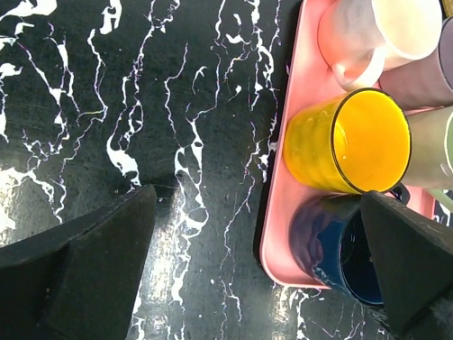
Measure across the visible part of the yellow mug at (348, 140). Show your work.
Physical span ≈ 11.1 cm
Edges: (285, 140), (411, 140)
Span in the image = 411 - 285 = 126 px
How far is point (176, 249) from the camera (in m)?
0.296
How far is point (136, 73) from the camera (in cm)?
29.0
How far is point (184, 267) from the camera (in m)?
0.298
